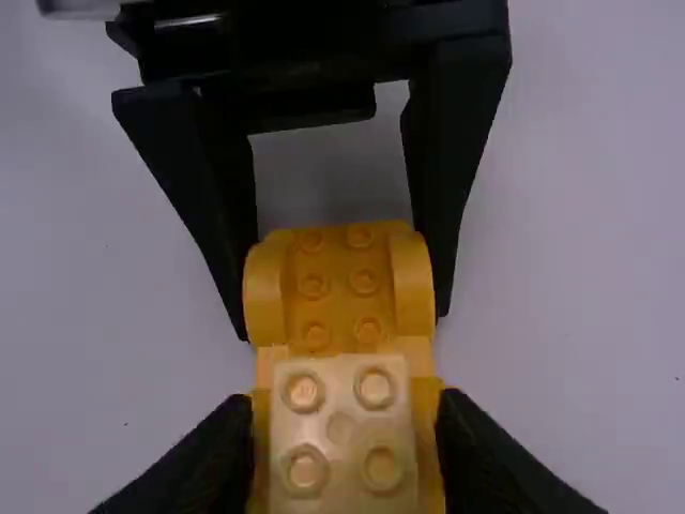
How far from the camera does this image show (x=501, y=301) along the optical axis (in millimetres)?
148

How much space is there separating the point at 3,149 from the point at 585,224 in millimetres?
264

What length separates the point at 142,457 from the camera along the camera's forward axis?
13.1cm

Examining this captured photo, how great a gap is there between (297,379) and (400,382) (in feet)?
0.08

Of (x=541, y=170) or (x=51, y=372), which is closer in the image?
(x=51, y=372)

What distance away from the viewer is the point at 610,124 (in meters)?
0.18

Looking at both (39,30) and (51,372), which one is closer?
(51,372)

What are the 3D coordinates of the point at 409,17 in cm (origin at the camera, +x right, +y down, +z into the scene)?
(1.6, -6.1, 10.3)

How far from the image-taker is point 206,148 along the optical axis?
11.4 centimetres

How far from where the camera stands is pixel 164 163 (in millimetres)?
114

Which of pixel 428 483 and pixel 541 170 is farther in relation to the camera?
pixel 541 170

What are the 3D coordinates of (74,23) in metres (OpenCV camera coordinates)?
(-0.162, -0.143, 0.249)

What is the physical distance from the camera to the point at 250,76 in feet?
0.38

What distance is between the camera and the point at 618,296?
0.15m

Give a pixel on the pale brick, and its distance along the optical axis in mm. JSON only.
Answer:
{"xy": [340, 429], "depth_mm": 96}

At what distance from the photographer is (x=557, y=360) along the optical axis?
0.14 m

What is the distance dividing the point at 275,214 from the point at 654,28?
0.21 meters

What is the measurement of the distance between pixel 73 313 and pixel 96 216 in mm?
44
